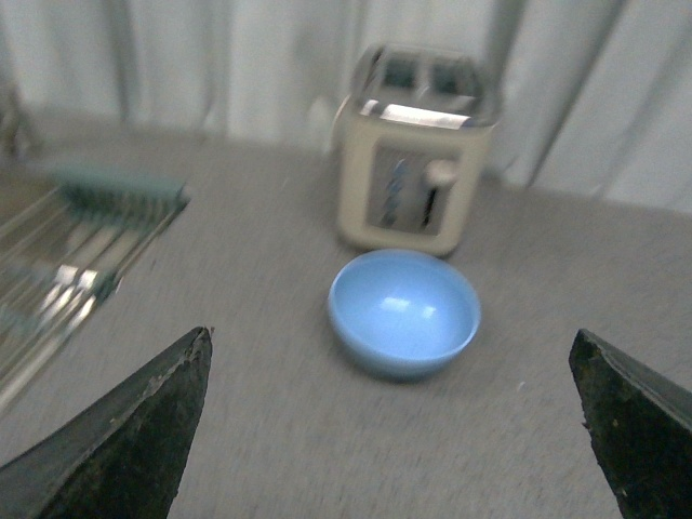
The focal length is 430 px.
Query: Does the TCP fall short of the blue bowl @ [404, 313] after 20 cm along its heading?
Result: yes
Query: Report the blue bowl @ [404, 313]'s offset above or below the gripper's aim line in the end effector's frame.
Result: 20.2 cm down
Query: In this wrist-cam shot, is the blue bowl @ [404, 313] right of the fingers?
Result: yes
